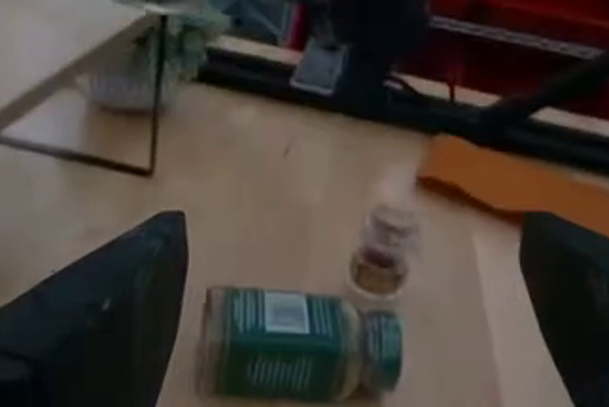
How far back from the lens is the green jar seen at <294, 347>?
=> ~0.312 m
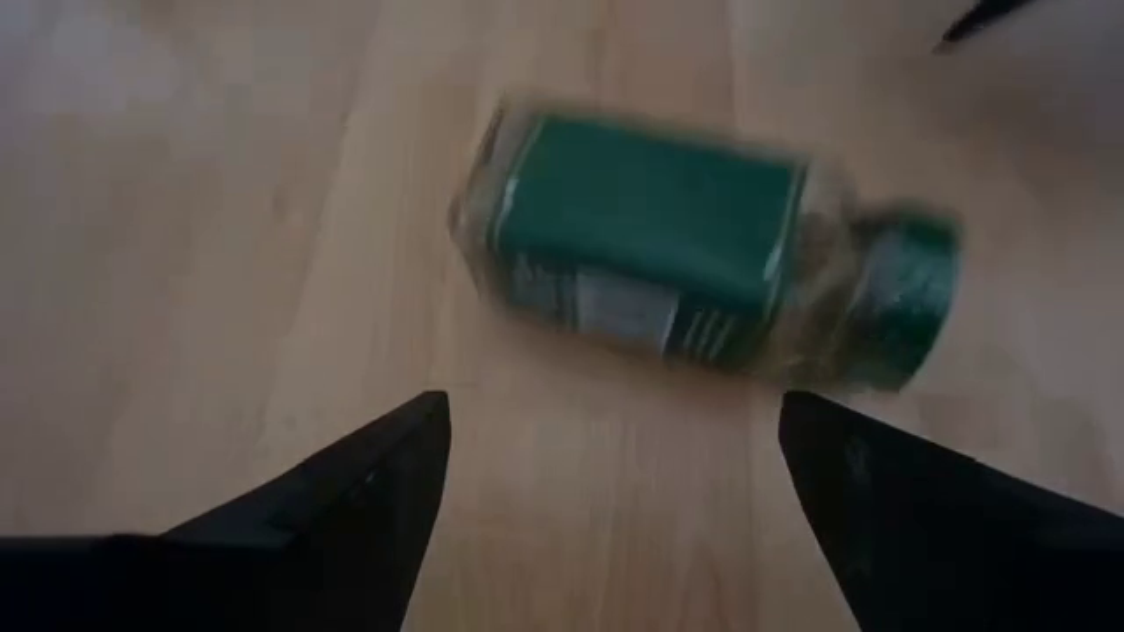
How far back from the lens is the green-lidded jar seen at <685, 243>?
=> ~0.124 m
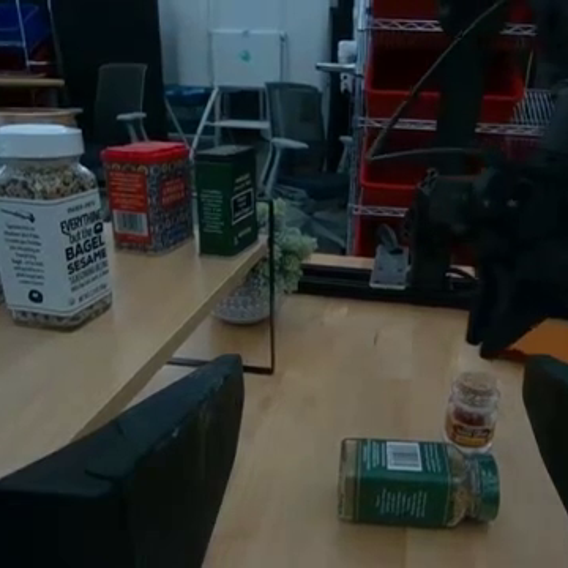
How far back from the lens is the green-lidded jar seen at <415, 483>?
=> ~0.333 m
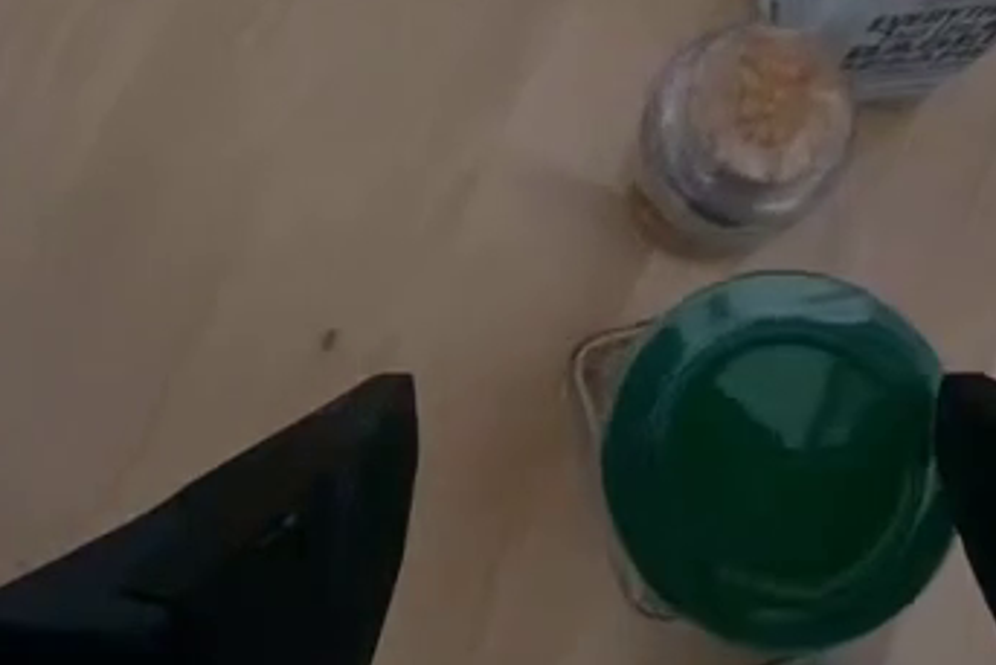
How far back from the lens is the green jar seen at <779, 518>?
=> ~0.105 m
